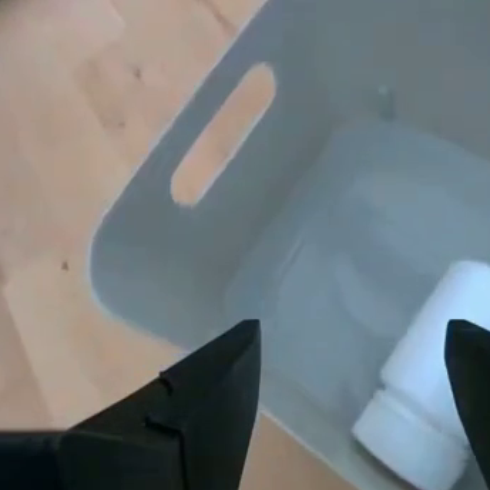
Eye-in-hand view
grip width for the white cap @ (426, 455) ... 21mm.
